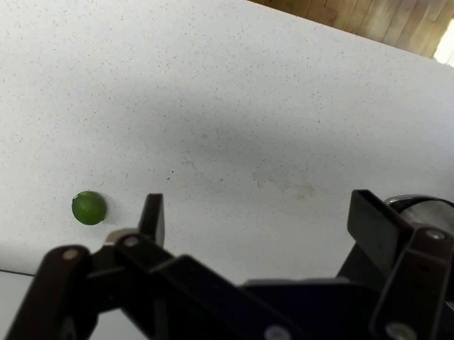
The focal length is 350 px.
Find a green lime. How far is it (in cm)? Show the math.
Location: (89, 208)
Opposite edges: (71, 208), (107, 208)
Span in the image = 107 - 71 = 36 px
Actual span ≈ 6.4 cm
Depth = focal length * actual span / span in the image = 350 * 6.4 / 36 = 62.2 cm
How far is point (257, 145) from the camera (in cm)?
64.5
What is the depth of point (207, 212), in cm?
70.0
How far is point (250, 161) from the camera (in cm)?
65.9
